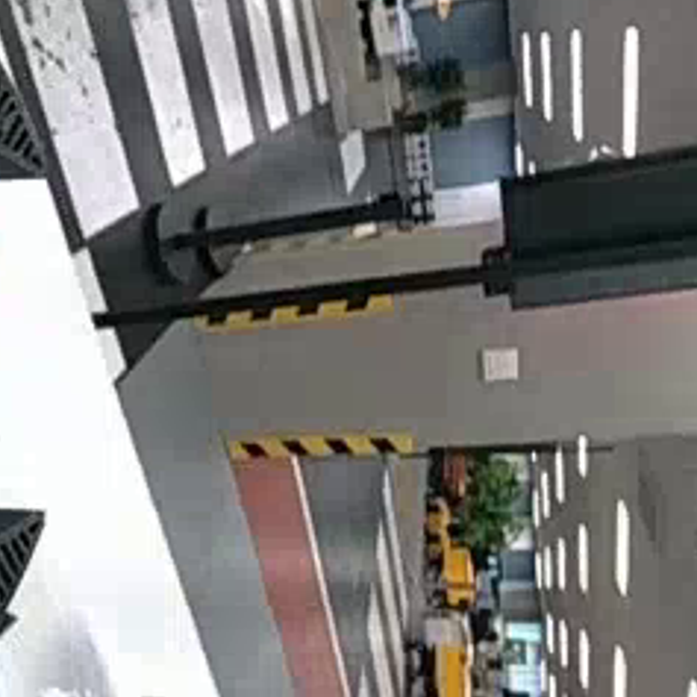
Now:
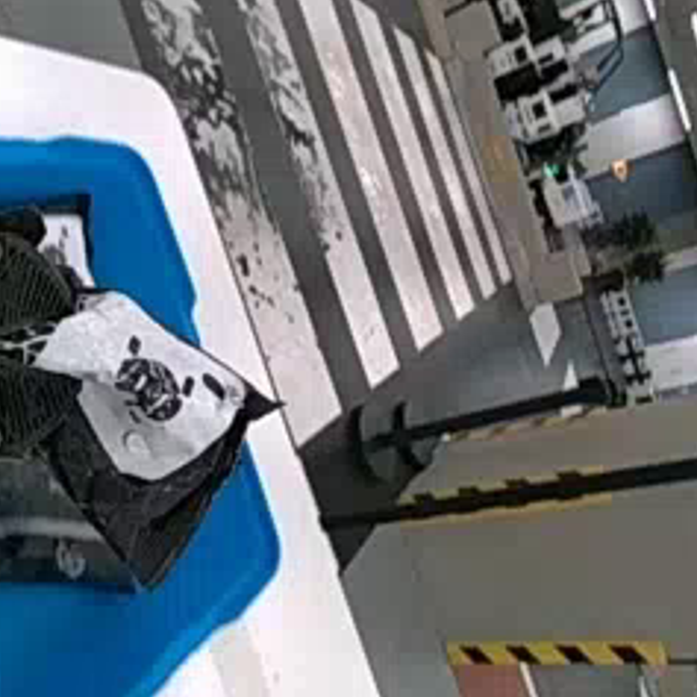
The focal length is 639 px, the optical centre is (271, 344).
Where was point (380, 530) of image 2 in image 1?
[175, 328]
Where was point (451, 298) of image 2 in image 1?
[266, 107]
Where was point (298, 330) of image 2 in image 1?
[93, 106]
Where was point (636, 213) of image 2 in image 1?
[449, 57]
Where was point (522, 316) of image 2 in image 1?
[332, 140]
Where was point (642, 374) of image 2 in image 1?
[427, 216]
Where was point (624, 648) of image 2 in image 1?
[381, 440]
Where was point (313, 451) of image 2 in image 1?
[103, 244]
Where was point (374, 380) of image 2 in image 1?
[177, 179]
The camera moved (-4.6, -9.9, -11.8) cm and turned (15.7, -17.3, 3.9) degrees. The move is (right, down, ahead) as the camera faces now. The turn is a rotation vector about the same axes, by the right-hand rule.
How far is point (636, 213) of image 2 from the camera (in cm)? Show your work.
Match in image 1: (449, 57)
Lens distortion: small
With the camera's turn undone = (449, 57) rotated by (-15.7, 17.3, -3.9) degrees = (640, 208)
Disparity in y = 208 − 213 = -5 px, too small to triangulate
Estimated depth ≈ 1161.2 cm
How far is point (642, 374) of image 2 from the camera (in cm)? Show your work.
Match in image 1: (427, 216)
Lens distortion: small
With the camera's turn undone = (427, 216) rotated by (-15.7, 17.3, -3.9) degrees = (646, 371)
Disparity in x = 646 − 642 = 4 px, too small to triangulate
Estimated depth ≈ 1166.9 cm
